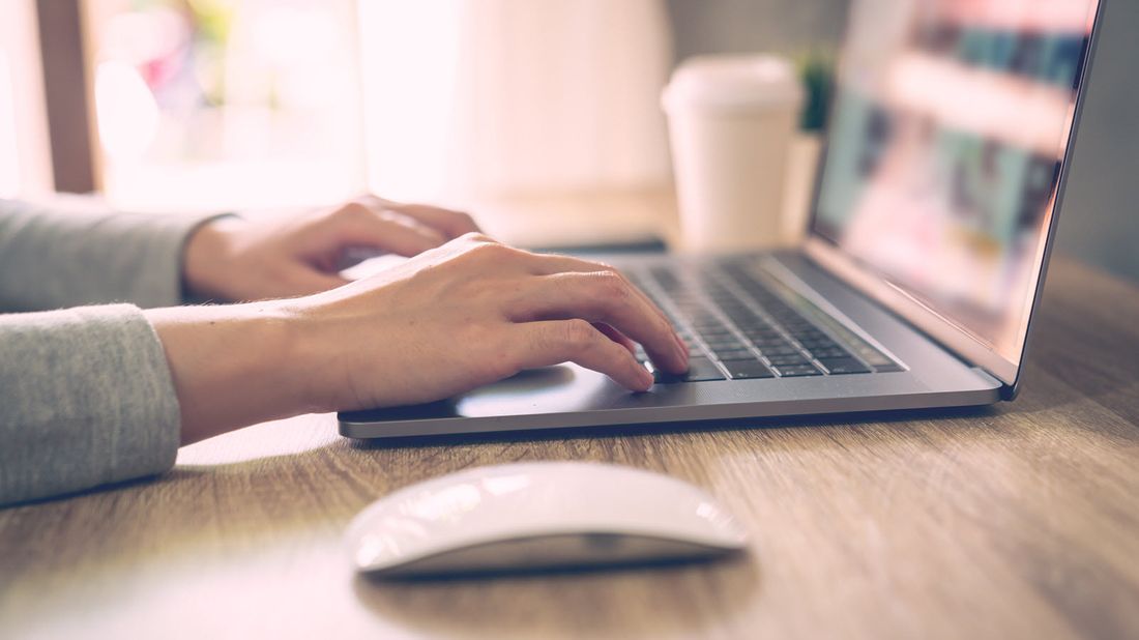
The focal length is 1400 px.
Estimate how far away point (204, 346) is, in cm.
45.9
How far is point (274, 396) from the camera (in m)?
0.466
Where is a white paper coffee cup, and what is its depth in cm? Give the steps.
Position in the image: (731, 148)
Endpoints: (727, 251), (736, 57)
Size in pixels = sqrt((736 - 727)**2 + (251 - 57)**2) = 194 px
Real size ~ 11.2 cm
Depth = focal length * real size / size in pixels = 1400 * 11.2 / 194 = 80.8 cm
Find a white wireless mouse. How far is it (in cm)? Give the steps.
Position in the image: (538, 521)
Endpoints: (351, 527), (727, 514)
Size in pixels = sqrt((727 - 351)**2 + (527 - 514)**2) = 376 px
Real size ~ 10.2 cm
Depth = focal length * real size / size in pixels = 1400 * 10.2 / 376 = 38.0 cm
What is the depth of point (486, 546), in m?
0.376
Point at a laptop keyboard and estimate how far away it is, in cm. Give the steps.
Position in the image: (753, 328)
Endpoints: (630, 278), (903, 369)
Size in pixels = sqrt((903 - 630)**2 + (369 - 278)**2) = 288 px
Real size ~ 11.6 cm
Depth = focal length * real size / size in pixels = 1400 * 11.6 / 288 = 56.4 cm
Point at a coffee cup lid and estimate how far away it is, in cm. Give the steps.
Position in the image: (733, 84)
Endpoints: (665, 87), (798, 82)
Size in pixels = sqrt((798 - 665)**2 + (87 - 82)**2) = 133 px
Real size ~ 7.5 cm
Depth = focal length * real size / size in pixels = 1400 * 7.5 / 133 = 78.9 cm
